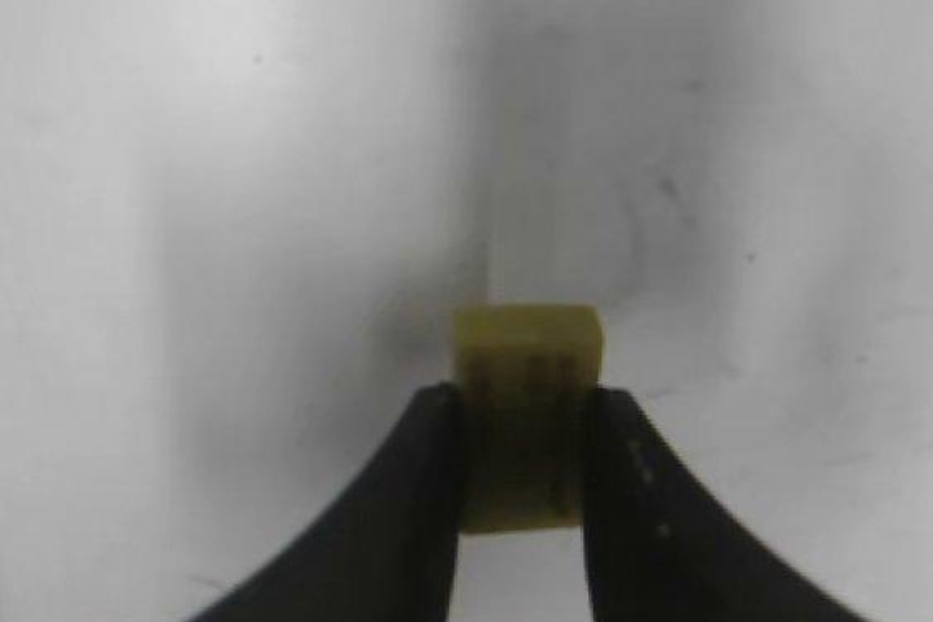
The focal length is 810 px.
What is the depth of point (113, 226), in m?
0.145
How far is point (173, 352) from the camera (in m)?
0.155
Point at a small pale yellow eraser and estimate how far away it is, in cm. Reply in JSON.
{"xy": [527, 360], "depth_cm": 11.8}
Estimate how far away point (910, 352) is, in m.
0.172
